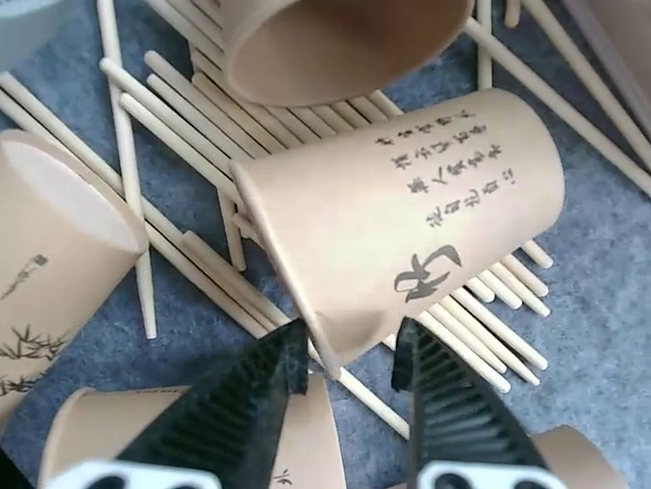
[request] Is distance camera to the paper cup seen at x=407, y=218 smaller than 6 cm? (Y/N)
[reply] N
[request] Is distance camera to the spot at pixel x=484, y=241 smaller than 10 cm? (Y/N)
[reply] N
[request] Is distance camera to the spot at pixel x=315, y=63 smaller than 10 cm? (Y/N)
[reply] N
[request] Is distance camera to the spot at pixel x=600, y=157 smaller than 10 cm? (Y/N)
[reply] N
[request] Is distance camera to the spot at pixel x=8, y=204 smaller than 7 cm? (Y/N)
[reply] N
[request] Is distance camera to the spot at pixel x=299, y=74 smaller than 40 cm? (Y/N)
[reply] Y
